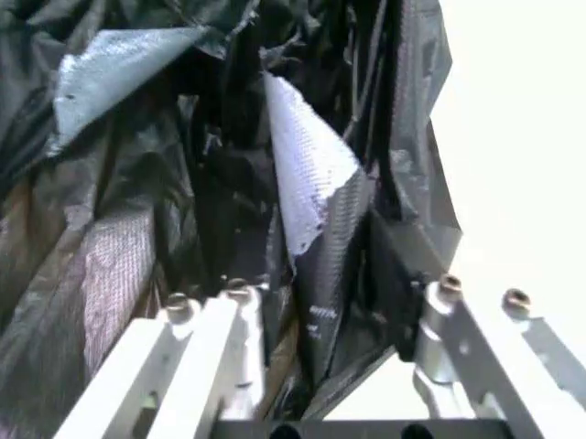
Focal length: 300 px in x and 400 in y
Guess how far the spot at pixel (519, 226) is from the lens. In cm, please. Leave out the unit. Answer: 27.9
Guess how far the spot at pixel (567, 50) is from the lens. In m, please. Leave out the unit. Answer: 0.233
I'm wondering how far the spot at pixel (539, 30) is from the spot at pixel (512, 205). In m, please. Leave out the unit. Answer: 0.111
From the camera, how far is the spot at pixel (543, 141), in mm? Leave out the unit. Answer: 255
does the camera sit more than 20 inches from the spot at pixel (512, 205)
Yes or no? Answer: No.
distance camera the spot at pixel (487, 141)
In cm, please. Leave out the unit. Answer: 26.2
